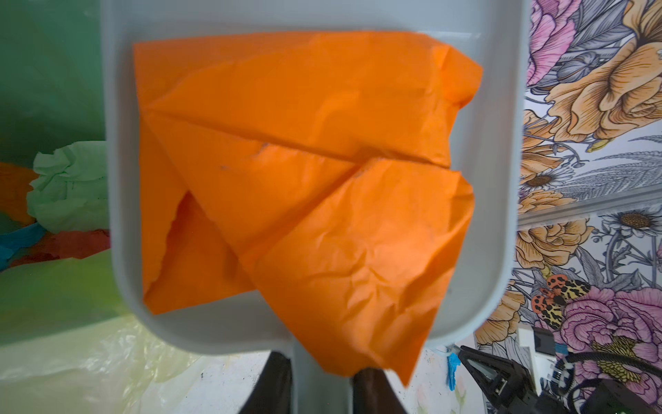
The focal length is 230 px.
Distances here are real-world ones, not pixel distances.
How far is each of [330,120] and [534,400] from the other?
55.2 cm

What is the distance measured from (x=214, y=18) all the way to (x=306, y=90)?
3.7 cm

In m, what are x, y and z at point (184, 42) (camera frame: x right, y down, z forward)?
(-0.036, -0.039, 0.061)

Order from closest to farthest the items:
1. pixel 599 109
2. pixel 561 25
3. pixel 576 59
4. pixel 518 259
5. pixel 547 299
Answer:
pixel 561 25 < pixel 576 59 < pixel 599 109 < pixel 547 299 < pixel 518 259

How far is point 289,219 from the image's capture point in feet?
0.19

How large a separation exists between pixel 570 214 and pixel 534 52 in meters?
0.64

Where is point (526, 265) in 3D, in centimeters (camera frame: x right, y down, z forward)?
(69.5, 21.0, 79.0)

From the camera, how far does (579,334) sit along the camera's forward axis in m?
0.66

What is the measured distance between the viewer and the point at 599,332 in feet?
2.08

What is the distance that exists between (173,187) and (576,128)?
2.383 feet

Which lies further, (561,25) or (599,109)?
(599,109)

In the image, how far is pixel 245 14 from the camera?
0.223 feet

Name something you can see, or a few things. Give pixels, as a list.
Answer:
- dustpan (121, 179)

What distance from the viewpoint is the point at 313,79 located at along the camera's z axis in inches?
2.37

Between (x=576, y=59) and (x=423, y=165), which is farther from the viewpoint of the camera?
(x=576, y=59)

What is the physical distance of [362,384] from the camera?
2.53 inches

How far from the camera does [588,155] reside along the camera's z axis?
0.55 metres

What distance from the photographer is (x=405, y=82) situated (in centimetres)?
6.2
